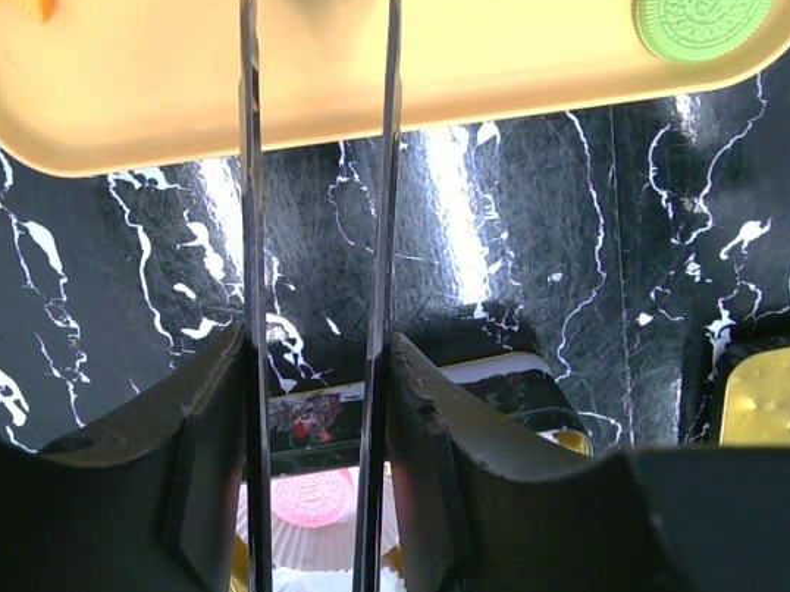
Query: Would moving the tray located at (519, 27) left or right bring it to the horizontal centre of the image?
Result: Left.
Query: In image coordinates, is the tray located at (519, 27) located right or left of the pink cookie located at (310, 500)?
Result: Right.
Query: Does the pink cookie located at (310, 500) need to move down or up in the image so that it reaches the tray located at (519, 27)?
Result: Up.
